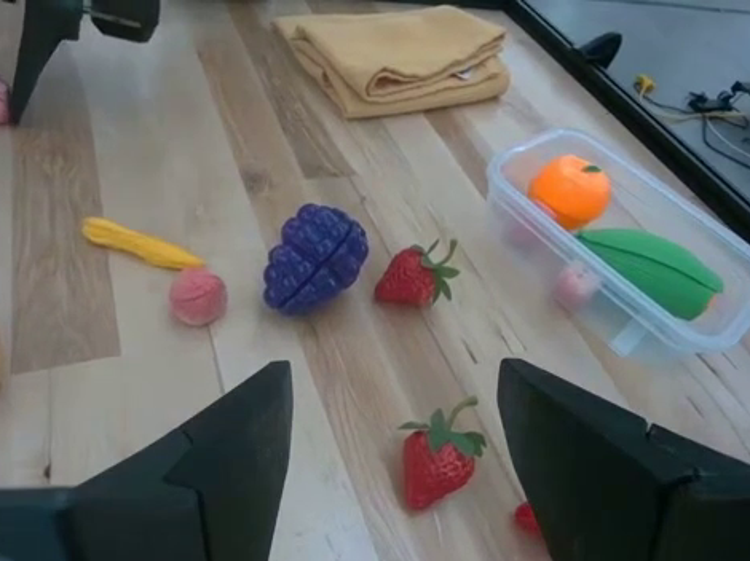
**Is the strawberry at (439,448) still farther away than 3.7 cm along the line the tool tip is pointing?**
yes

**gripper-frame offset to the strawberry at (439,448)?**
right: 0.029 m; down: 0.088 m; forward: 0.092 m

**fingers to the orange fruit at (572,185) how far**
around 0.296 m

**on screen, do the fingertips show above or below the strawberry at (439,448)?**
above

